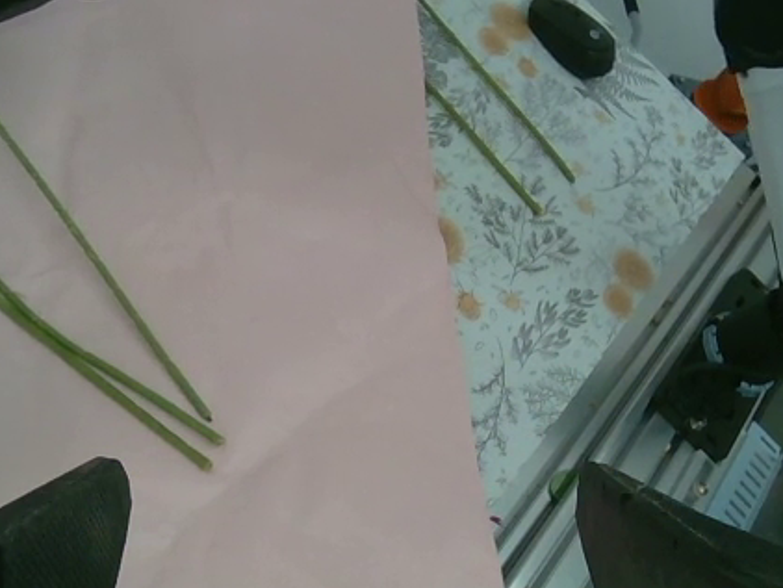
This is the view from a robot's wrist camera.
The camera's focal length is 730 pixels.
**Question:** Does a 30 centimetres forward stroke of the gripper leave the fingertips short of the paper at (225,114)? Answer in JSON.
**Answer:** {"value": true}

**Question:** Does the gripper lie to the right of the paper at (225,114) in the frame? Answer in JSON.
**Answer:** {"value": true}

